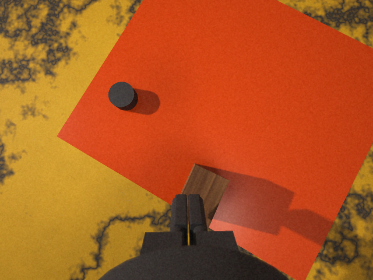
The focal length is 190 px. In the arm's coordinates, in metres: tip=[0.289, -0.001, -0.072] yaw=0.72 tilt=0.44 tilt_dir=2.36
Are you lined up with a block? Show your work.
Block: pixel (206, 190)
Where the gripper would land: (187, 199)
Offset right in the picture ≈ 0.014 m
Offset up in the picture ≈ 0.007 m
Picture right, in the arm's axes = (cos(yaw), sin(yaw)) = (cos(0.72), sin(0.72)) = (0.752, 0.659)
Picture up, in the arm's axes = (-sin(yaw), cos(yaw)) = (-0.659, 0.752)
Move = offset right × picture right + offset up × picture up = 0.014 × (0.752, 0.659) + 0.007 × (-0.659, 0.752) = (0.006, 0.014) m
New position = tip + move = (0.289, -0.001) + (0.006, 0.014) = (0.295, 0.013) m
Length of the move = √(0.006² + 0.014²) = 0.015 m
Lined up (within 0.02 m)? 0.015 < 0.02, so yes
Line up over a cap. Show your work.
Cap: pixel (123, 96)
Where the gripper would land: (187, 199)
Offset right in the picture ≈ -0.060 m
Offset up in the picture ≈ 0.090 m
Picture right, in the arm's axes = (cos(yaw), sin(yaw)) = (cos(0.72), sin(0.72)) = (0.752, 0.659)
Picture up, in the arm's axes = (-sin(yaw), cos(yaw)) = (-0.659, 0.752)
Move = offset right × picture right + offset up × picture up = -0.060 × (0.752, 0.659) + 0.090 × (-0.659, 0.752) = (-0.104, 0.028) m
New position = tip + move = (0.289, -0.001) + (-0.104, 0.028) = (0.185, 0.027) m
Length of the move = √((-0.104)² + 0.028²) = 0.108 m
Already lined up (within 0.02 m)? 0.108 ≥ 0.02, so no
